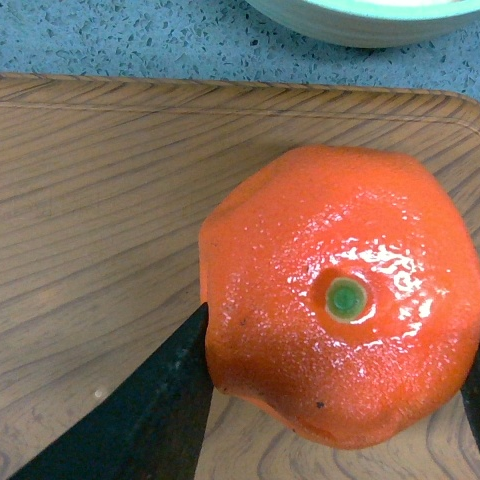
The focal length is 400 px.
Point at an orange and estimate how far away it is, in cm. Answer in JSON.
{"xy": [344, 287], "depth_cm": 7.8}
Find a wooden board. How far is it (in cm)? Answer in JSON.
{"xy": [101, 174], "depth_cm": 13.2}
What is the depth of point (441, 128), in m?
0.139
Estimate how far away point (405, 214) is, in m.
0.080
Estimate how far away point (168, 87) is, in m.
0.136
